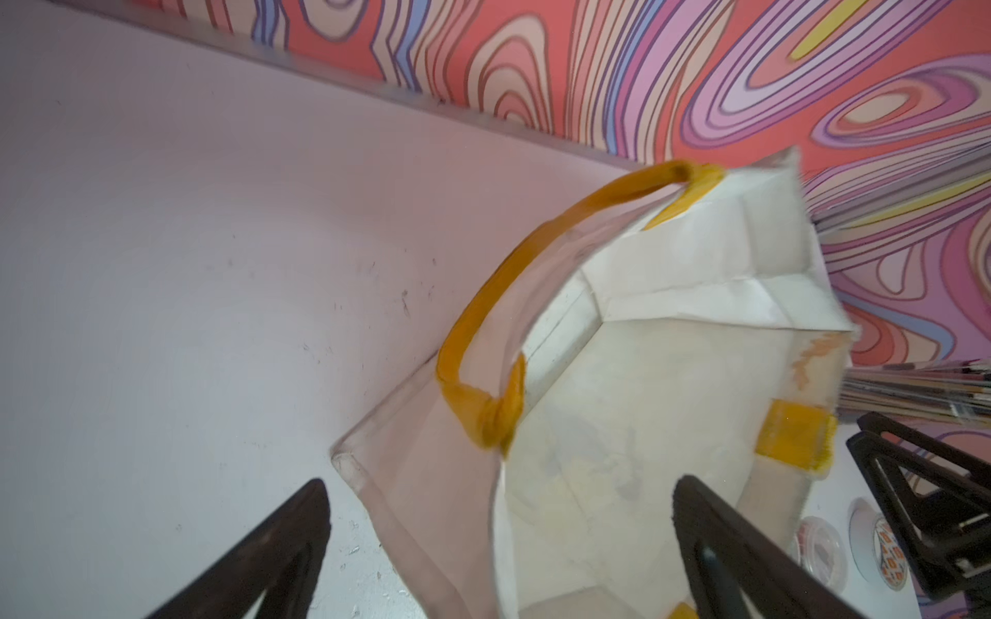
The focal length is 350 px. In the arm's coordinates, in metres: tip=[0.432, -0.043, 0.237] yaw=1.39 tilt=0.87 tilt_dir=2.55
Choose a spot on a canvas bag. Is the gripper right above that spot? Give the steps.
Canvas bag: at (658, 314)
Going straight down, the gripper lands at: (383, 448)
Offset right in the image ≈ 0.231 m
Offset up in the image ≈ 0.109 m
Image right, in the arm's axes = (cos(yaw), sin(yaw)) = (cos(1.39), sin(1.39)) = (0.180, 0.984)
Image up, in the arm's axes = (-sin(yaw), cos(yaw)) = (-0.984, 0.180)
Move = offset right × image right + offset up × image up = 0.231 × (0.180, 0.984) + 0.109 × (-0.984, 0.180) = (-0.066, 0.247) m
Target = tip + move = (0.432, -0.043) + (-0.066, 0.247) = (0.366, 0.204) m
Distance to move = √((-0.066)² + 0.247²) = 0.256 m
Lined up (within 0.02 m)? 0.256 ≥ 0.02, so no
